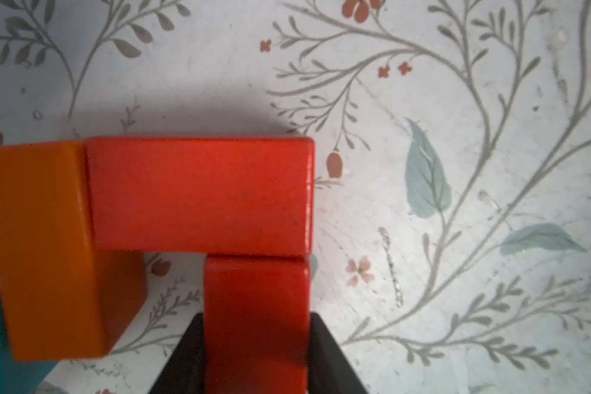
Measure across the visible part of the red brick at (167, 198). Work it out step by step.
Physical size ≈ 5.9 cm
Endpoints: (89, 198), (313, 199)
Size in the image = √((313 - 89)² + (199 - 198)²) = 224 px
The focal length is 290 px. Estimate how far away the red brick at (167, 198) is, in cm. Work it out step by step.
Distance from the camera = focal length × physical size / size in the image = 290 × 5.9 / 224 = 7.6 cm
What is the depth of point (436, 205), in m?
0.100
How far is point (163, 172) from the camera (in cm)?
7.4
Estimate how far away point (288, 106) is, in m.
0.098
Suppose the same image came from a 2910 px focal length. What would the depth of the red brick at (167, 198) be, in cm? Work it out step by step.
Distance from the camera = focal length × physical size / size in the image = 2910 × 5.9 / 224 = 76.6 cm
